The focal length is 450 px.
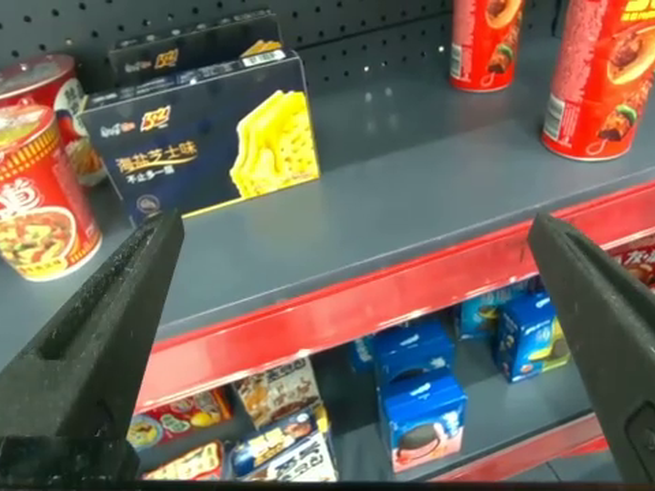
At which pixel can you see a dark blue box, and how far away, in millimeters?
(212, 137), 334 millimeters

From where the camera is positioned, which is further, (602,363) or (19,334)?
(19,334)

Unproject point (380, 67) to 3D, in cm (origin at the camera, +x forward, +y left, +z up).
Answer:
(53.1, -6.2, 21.0)

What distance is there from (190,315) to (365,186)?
177mm

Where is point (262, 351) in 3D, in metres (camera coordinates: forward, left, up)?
(0.291, 0.042, -0.069)

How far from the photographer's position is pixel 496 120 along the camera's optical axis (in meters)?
0.43

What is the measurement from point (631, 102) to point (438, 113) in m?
0.17

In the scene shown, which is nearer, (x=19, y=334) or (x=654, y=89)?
(x=19, y=334)

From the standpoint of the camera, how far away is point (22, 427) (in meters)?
0.06

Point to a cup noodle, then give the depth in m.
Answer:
[7,191], 0.275 m

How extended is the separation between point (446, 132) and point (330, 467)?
15.38 inches

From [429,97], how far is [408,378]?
328 millimetres

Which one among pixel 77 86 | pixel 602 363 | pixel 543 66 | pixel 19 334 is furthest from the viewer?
pixel 543 66

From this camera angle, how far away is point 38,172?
0.28 meters

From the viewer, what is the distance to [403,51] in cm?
52.8

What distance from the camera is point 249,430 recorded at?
63.9 centimetres

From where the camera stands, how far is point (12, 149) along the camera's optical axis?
0.883 feet

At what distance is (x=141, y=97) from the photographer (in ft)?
0.99

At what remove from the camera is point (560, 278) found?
10.9 centimetres
